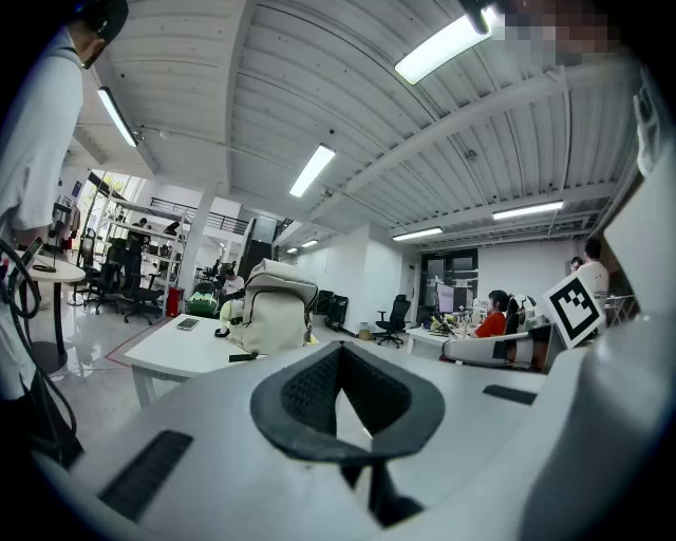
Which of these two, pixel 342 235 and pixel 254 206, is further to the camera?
pixel 342 235

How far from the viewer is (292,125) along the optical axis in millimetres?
1502

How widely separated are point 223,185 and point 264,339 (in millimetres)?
3828

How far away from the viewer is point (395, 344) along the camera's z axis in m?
3.11

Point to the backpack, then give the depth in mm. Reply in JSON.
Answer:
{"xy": [276, 310], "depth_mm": 617}

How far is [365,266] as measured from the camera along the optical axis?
12.163ft

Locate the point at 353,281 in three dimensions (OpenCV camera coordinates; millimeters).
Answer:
(331, 363, 3908)

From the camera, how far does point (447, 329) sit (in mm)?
1319

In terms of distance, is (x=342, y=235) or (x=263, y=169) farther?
(x=342, y=235)

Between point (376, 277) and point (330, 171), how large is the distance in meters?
2.58

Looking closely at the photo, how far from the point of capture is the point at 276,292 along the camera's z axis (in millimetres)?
647

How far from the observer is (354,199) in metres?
3.00

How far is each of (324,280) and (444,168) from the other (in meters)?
4.11

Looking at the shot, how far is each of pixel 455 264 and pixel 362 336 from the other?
11.731ft

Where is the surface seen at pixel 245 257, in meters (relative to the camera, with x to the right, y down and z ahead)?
(-3.689, -0.377, 5.709)

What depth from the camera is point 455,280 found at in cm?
420.3

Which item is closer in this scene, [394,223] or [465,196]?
[465,196]

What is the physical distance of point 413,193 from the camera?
254.5 centimetres
